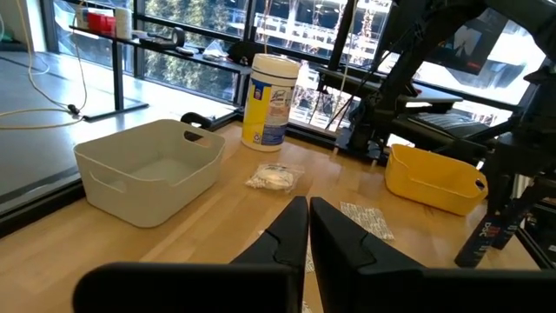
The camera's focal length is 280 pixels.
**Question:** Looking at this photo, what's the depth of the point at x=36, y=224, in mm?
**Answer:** 343

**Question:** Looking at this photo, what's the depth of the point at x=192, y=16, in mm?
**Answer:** 3329

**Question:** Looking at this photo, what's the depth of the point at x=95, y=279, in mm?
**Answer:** 35

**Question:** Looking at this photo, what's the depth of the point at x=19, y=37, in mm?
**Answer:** 3712

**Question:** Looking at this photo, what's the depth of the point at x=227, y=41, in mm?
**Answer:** 3328

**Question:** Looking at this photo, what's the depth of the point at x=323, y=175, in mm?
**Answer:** 634

